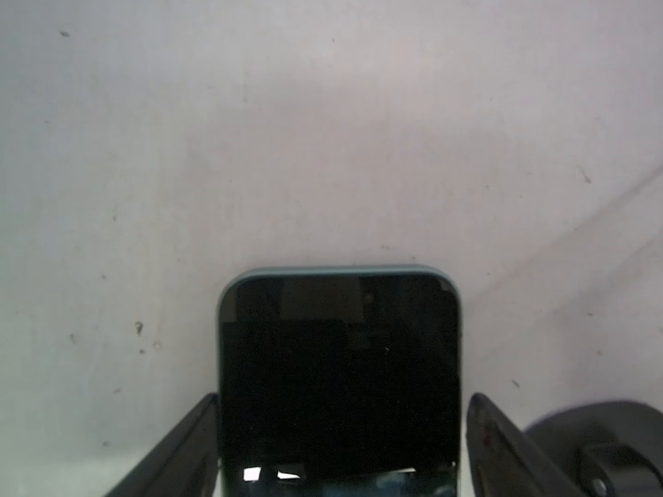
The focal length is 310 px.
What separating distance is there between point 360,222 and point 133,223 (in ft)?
0.224

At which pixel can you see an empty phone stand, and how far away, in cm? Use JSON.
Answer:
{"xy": [609, 457], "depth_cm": 10.1}

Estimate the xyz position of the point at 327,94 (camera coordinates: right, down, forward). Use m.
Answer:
(-0.001, -0.045, 0.095)

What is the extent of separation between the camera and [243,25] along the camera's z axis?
0.093m

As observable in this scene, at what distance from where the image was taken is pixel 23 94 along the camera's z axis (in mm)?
92

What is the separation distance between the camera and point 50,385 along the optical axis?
0.325 ft

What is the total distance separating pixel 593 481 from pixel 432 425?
5.7 centimetres

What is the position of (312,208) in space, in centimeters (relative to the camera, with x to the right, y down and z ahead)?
(-0.6, -1.2, 9.8)

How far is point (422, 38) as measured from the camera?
0.312 ft

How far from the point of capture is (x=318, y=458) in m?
0.096

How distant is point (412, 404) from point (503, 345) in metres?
0.037

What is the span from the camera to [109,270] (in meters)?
0.097

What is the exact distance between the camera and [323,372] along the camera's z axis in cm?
9.4

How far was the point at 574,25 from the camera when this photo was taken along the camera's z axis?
3.80 inches

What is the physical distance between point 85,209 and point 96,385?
0.049 meters
